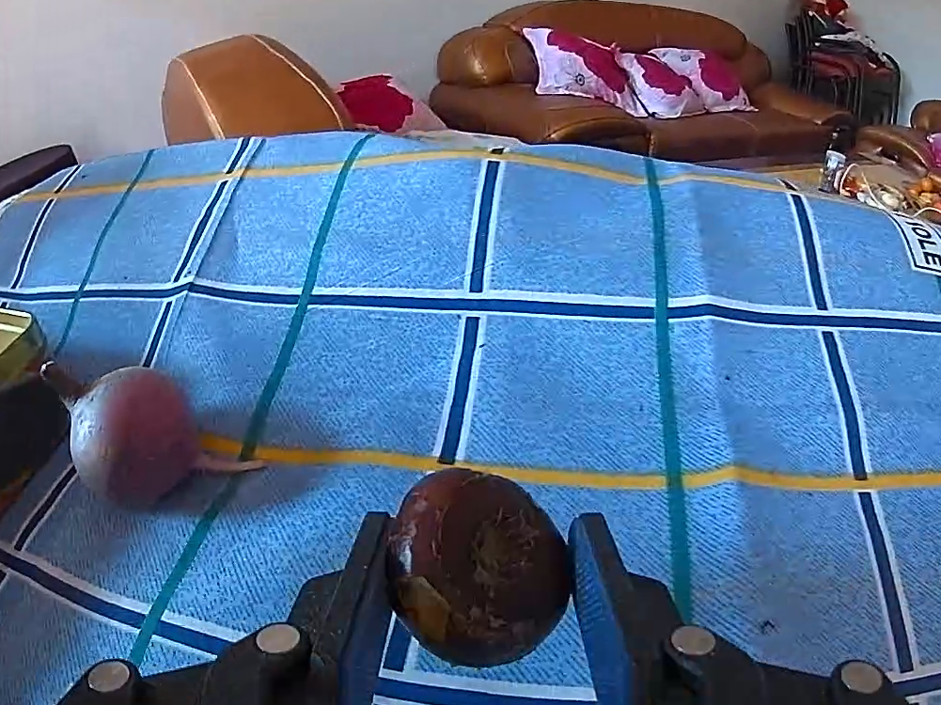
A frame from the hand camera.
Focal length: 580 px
Q: Along the viewing direction, how far away is the blue cloth?
A: Approximately 18.9 cm.
Q: The small dark brown fruit at pixel (480, 571) — how wide is it in reality?
A: Approximately 3.9 cm.
Q: What's the distance from my viewpoint to the small dark brown fruit at pixel (480, 571)?
A: Approximately 10.3 cm.
